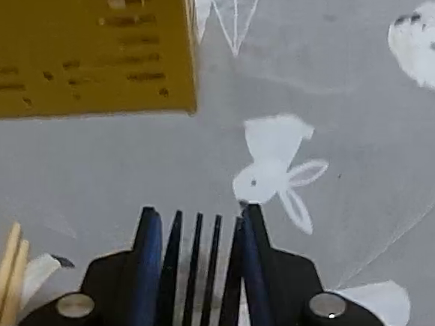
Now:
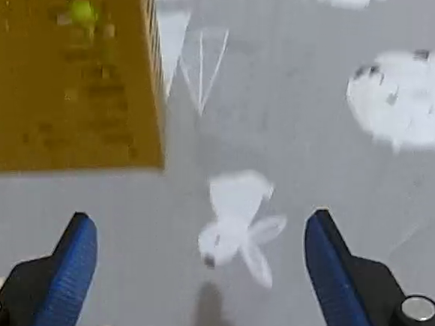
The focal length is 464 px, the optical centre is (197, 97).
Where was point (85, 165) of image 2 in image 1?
[112, 106]
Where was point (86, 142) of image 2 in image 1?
[114, 79]
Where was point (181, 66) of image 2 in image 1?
[215, 8]
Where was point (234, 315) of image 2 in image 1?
hidden
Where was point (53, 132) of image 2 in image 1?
[79, 69]
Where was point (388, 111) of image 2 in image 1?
[431, 57]
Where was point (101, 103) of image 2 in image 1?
[131, 35]
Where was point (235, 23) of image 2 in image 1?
out of view
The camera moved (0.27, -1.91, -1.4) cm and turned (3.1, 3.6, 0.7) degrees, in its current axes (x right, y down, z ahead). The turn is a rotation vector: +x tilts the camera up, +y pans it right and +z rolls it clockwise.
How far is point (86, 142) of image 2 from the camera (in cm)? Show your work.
In image 1: (114, 79)
Lens distortion: small
Corrected for the turn = (114, 79) rotated by (-3.1, -3.6, -0.7) degrees = (84, 105)
Shift in y = 105 - 142 = -37 px
Pixels from centre = 105 - 97 = 8 px
Depth = (focal length * move down - pixels from centre * move ahead) / shift = (464 * (-1.91) - 8 * (-1.4)) / (-37) = (-886.24 - (-11.2)) / (-37) = -875.04 / (-37) = 23.6 cm
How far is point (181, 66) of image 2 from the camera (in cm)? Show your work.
In image 1: (215, 8)
Lens distortion: small
Corrected for the turn = (215, 8) rotated by (-3.1, -3.6, -0.7) degrees = (185, 34)
Shift in y = 34 - 66 = -32 px
Pixels from centre = 34 - 97 = -63 px
Depth = (focal length * move down - pixels from centre * move ahead) / shift = (464 * (-1.91) - (-63) * (-1.4)) / (-32) = (-886.24 - 88.2) / (-32) = -974.44 / (-32) = 30.5 cm
